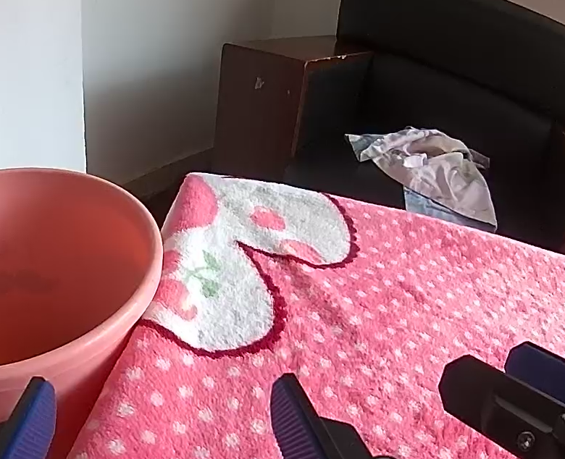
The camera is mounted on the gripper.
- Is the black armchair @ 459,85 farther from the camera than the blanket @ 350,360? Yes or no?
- yes
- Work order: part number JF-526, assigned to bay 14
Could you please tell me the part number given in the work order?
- The part number is JF-526.
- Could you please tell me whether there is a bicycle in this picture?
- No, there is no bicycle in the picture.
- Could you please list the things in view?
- Tub, dotted cloth, crumpled fabric, dark seat, wall, gripper parts
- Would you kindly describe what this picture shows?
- A gripper is held over a pink and white dotted cloth next to a reddish-pink tub, with a dark seat holding some crumpled fabric in the background.
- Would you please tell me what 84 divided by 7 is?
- It is 12
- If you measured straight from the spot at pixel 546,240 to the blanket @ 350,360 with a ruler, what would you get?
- 69.8cm
